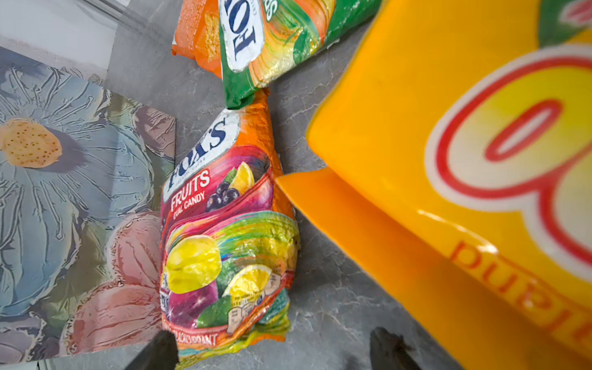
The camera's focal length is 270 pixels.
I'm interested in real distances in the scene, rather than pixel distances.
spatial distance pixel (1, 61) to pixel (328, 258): 266 millimeters
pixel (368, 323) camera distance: 123 millimeters
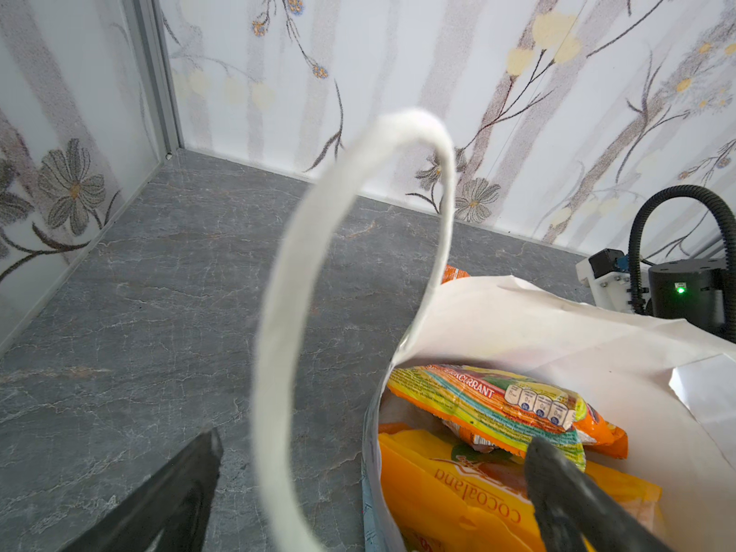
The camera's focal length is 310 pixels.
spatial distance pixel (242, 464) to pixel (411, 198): 528 millimeters
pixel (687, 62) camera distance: 479 millimeters
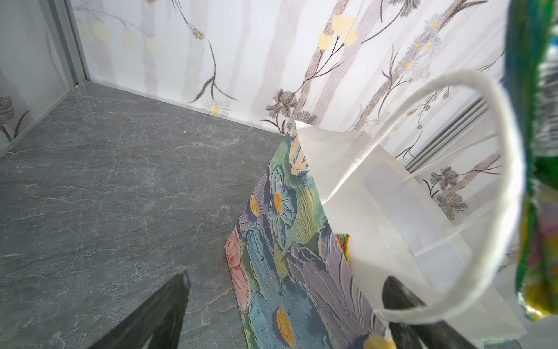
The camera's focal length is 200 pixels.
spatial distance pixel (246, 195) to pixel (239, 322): 221 millimeters
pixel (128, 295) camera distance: 260 millimeters
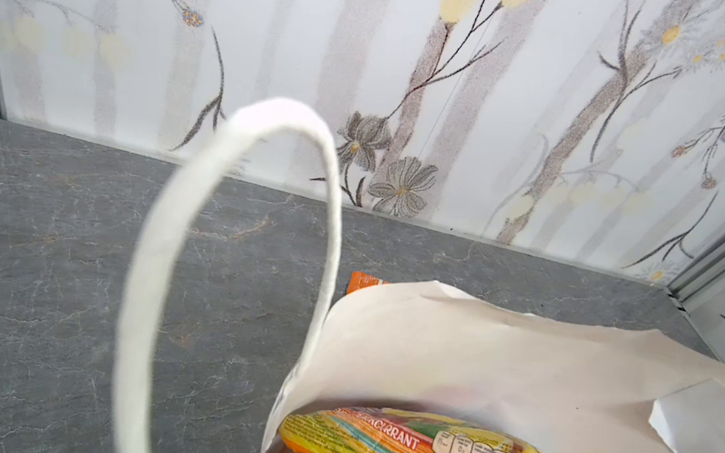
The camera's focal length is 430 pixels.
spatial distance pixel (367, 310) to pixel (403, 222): 533 millimeters
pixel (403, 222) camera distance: 705 millimeters
